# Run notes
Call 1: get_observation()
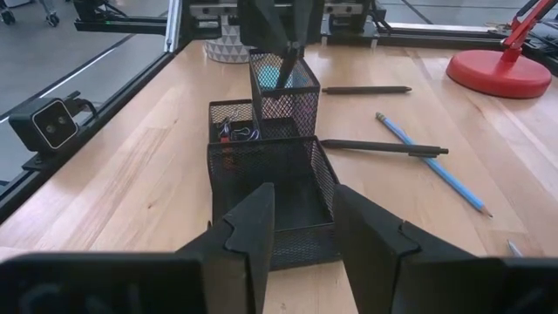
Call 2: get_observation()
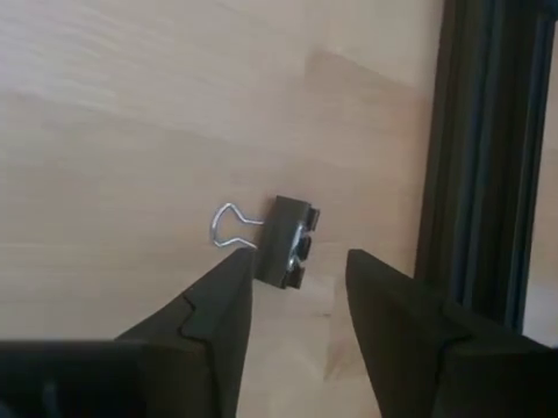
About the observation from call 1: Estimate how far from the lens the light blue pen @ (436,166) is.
31.1 centimetres.

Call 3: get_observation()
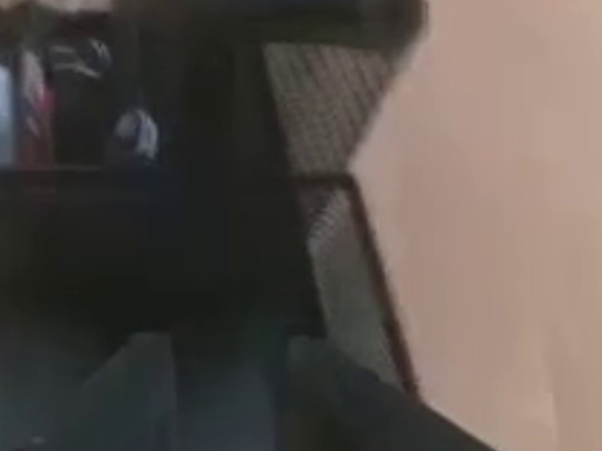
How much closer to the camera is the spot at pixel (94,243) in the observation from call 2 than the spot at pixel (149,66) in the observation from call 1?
40.5 centimetres.

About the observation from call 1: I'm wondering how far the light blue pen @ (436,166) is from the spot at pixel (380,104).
14.6 centimetres.

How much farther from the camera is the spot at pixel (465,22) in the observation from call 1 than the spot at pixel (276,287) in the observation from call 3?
309.9 centimetres.

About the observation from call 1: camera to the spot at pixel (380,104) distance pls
42.5 centimetres.

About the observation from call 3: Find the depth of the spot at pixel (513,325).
30.4 centimetres.

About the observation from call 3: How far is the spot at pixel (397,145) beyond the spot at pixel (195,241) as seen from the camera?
7.8 centimetres.

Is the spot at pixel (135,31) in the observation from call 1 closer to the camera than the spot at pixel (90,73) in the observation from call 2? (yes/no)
No.

